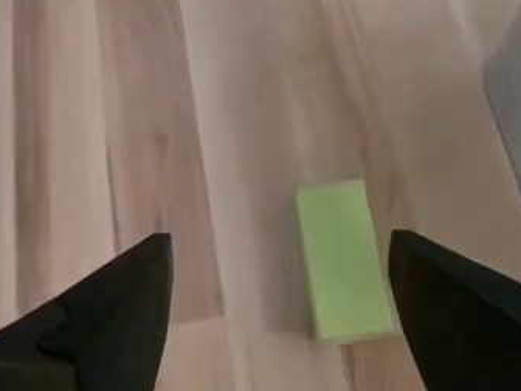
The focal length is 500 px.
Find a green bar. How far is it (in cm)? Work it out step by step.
Pixel: (343, 262)
Edge pixels: (334, 183), (359, 340)
Apparent size = sqrt((359 - 334)^2 + (340 - 183)^2) = 159 px
Actual size: about 6.7 cm
Depth = focal length * actual size / apparent size = 500 * 6.7 / 159 = 21.1 cm
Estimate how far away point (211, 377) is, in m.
0.20
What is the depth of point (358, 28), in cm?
25.4
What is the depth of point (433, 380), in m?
0.09
